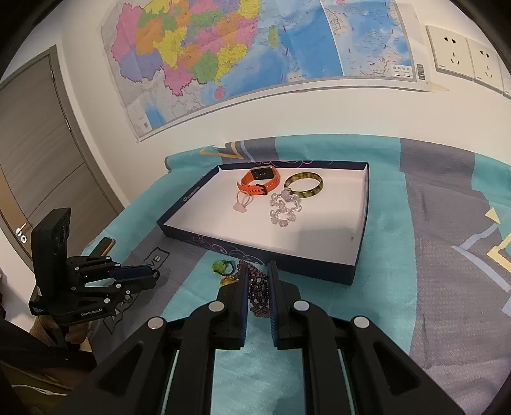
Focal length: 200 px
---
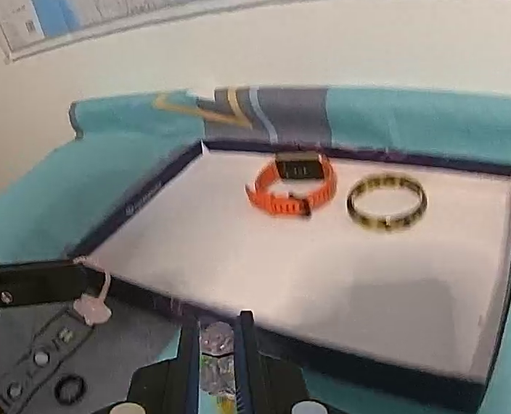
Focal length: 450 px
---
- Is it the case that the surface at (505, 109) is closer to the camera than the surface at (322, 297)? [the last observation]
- no
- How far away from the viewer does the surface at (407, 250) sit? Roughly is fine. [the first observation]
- approximately 160 mm
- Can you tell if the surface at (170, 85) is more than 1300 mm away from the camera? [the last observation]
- no
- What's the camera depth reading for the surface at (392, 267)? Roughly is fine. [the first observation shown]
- approximately 157 mm
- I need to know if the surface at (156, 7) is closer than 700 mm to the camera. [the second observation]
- yes
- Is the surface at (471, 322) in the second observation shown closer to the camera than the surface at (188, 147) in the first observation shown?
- yes
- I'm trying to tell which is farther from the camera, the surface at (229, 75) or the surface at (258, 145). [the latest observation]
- the surface at (229, 75)
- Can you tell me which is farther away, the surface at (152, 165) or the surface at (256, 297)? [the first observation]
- the surface at (152, 165)
